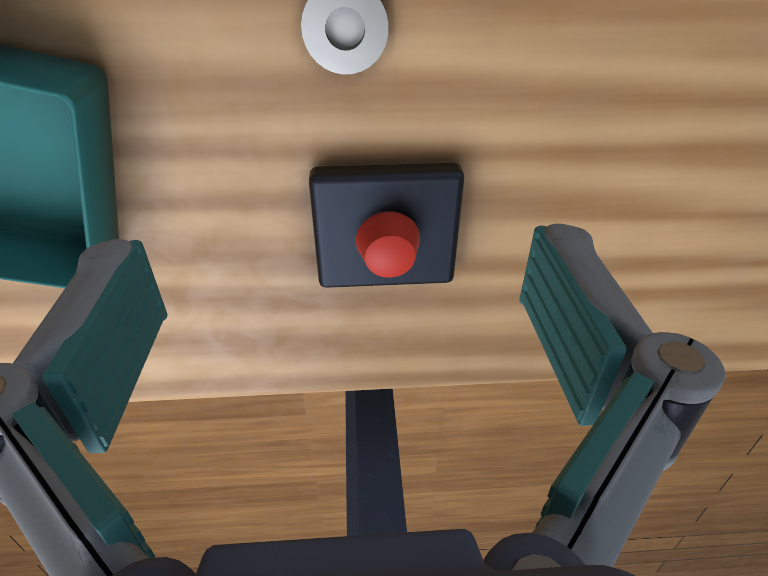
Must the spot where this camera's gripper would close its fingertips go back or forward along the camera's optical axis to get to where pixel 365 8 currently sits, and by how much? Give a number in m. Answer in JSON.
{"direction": "forward", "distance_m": 0.167}

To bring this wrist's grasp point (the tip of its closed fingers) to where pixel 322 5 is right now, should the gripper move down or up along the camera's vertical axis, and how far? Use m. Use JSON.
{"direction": "up", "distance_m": 0.159}

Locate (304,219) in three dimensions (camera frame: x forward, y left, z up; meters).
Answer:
(0.398, 0.061, 0.053)

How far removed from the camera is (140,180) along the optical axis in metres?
0.369

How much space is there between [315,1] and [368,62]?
45 mm

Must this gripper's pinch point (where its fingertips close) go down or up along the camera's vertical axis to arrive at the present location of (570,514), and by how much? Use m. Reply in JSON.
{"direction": "down", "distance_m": 0.038}

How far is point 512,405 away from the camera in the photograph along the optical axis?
1.694m

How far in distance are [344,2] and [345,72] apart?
1.54 inches

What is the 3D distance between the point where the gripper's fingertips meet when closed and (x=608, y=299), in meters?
0.064

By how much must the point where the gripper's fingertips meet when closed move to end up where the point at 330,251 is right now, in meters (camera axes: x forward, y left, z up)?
(0.256, 0.030, 0.023)

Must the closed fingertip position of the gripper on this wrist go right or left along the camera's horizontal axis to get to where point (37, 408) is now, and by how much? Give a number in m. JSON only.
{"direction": "left", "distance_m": 0.047}

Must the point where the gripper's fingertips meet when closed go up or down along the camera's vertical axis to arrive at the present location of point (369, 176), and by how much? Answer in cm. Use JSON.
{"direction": "up", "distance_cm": 7.2}

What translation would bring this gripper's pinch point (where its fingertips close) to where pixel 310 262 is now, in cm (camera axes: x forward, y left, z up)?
(28.8, 5.0, 1.6)

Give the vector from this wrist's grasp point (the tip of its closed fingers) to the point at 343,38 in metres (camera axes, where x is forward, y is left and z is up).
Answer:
(0.183, 0.015, 0.149)

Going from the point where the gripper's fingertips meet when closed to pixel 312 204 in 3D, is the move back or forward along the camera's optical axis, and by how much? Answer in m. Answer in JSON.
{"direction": "forward", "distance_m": 0.232}

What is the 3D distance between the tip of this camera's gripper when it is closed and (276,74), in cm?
24.2

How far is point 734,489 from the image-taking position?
2.146 meters

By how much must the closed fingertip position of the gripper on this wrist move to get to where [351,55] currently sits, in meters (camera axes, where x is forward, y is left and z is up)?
(0.182, 0.010, 0.138)

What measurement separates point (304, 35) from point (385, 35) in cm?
4.9

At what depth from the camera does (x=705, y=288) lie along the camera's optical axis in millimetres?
471
